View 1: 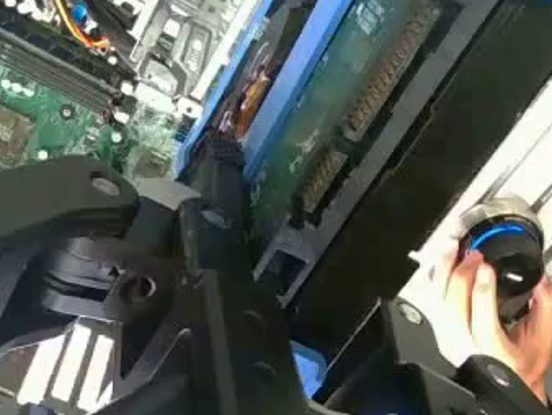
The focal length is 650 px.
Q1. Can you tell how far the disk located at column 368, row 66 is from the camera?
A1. Around 11.6 cm.

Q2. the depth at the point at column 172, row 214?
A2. It's 11.5 cm away.

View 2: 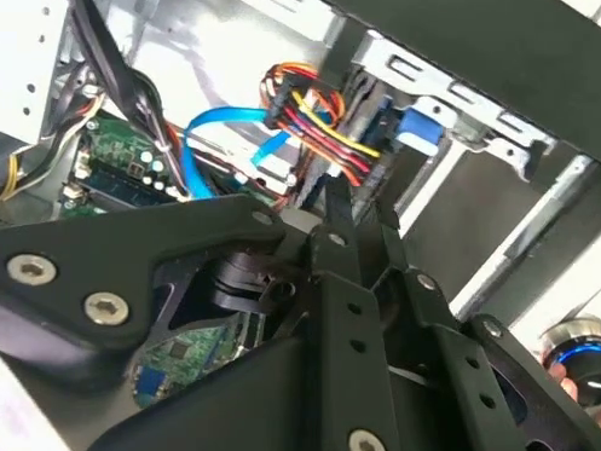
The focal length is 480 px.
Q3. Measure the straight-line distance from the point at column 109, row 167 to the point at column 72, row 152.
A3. Best guess: 3.2 cm.

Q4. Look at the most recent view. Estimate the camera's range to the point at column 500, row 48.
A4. 15.9 cm from the camera.

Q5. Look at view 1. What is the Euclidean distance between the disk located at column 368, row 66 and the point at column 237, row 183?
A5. My estimate is 3.9 cm.

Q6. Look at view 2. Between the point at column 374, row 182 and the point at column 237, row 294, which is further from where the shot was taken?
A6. The point at column 374, row 182.

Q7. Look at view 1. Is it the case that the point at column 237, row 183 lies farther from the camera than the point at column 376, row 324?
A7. Yes.

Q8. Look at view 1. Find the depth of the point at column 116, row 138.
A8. Close to 47.2 cm.

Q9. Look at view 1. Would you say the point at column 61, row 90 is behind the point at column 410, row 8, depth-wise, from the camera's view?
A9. Yes.

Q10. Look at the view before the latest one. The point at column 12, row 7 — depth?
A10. Approximately 42.1 cm.

